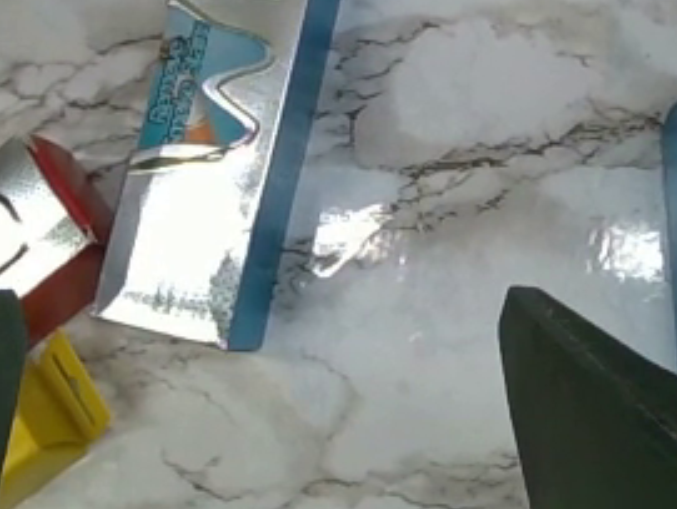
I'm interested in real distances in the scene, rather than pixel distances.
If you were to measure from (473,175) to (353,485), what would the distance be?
0.354ft

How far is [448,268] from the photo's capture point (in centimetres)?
32.3

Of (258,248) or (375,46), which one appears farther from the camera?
(375,46)

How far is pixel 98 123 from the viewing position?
0.352 metres

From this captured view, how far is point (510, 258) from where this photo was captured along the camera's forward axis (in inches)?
12.58

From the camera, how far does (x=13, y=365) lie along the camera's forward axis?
0.143 m

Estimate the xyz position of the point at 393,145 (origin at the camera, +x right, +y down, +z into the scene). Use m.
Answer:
(0.018, -0.037, 0.330)

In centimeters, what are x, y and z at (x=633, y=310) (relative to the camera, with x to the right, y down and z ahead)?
(9.1, 1.7, 31.1)

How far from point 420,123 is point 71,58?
5.23 inches

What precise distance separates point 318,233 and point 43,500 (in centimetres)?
13.4

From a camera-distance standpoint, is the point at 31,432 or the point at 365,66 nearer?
the point at 31,432

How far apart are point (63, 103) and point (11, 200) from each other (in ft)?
0.197

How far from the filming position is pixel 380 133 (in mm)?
331

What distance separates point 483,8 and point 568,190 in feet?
0.222

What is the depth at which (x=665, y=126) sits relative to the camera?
0.301m

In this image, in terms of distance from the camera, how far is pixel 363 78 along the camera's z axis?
33.4 cm

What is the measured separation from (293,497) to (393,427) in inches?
1.59

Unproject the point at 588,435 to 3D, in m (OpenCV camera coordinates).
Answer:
(0.027, 0.019, 0.108)

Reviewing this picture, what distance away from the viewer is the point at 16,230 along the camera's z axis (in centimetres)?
30.8

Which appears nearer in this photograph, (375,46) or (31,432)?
(31,432)

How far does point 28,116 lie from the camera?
35.7 centimetres
